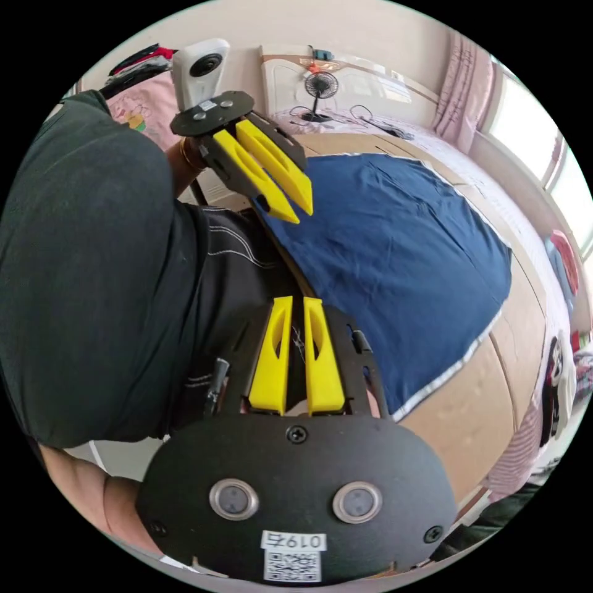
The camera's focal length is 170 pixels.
depth from camera for point (x=340, y=249)
Answer in m. Answer: 0.334
depth from camera for point (x=292, y=280)
Answer in m. Answer: 0.334
depth from camera for point (x=433, y=283)
Answer in m. Answer: 0.300
depth from camera for point (x=322, y=256)
Answer in m. Answer: 0.328
depth from camera for point (x=423, y=212)
Answer in m. Answer: 0.390
depth from camera for point (x=184, y=255)
Answer in m. Answer: 0.217
What's the distance to point (x=392, y=339) from the camera position, in m? Answer: 0.263
How much is the distance from point (x=392, y=339) to point (x=340, y=249), in m? Answer: 0.197
